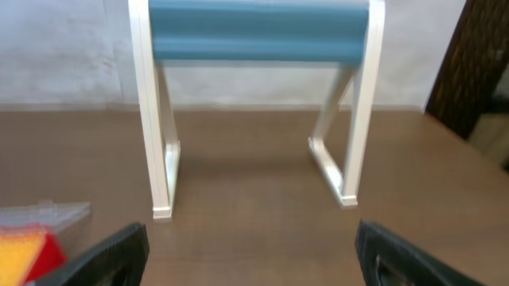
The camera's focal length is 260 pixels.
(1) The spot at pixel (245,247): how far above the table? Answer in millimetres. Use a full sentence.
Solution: The spot at pixel (245,247) is 0 mm above the table.
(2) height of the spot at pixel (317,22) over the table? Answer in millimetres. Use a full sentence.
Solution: Measured up from the table, the spot at pixel (317,22) is at 254 mm.
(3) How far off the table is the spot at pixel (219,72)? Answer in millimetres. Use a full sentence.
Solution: The spot at pixel (219,72) is 81 mm above the table.
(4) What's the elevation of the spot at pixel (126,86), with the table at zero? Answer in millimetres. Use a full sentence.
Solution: Measured up from the table, the spot at pixel (126,86) is at 46 mm.
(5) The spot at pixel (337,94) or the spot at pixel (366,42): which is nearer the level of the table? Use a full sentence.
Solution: The one that's lower is the spot at pixel (337,94).
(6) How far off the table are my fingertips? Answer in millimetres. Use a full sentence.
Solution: To bring its tips level with the table, the hand must descend 229 mm.
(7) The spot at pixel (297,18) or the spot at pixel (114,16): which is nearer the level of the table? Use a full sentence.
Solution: The one that's lower is the spot at pixel (114,16).
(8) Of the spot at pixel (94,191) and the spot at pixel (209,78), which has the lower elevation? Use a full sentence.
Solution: Of the spot at pixel (94,191) and the spot at pixel (209,78), the spot at pixel (94,191) is lower.
